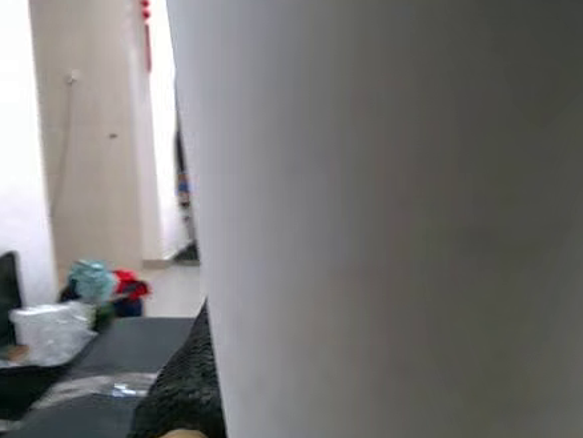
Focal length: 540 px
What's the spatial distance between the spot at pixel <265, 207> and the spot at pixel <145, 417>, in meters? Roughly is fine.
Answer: 0.04 meters.
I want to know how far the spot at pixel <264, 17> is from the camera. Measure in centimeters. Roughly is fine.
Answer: 5 centimeters.
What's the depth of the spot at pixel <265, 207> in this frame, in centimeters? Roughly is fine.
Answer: 5 centimeters.
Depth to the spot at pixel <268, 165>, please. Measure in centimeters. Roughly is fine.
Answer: 5 centimeters.
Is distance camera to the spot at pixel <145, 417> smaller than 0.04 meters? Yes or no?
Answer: No.
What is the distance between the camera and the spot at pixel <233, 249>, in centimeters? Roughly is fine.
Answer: 5 centimeters.
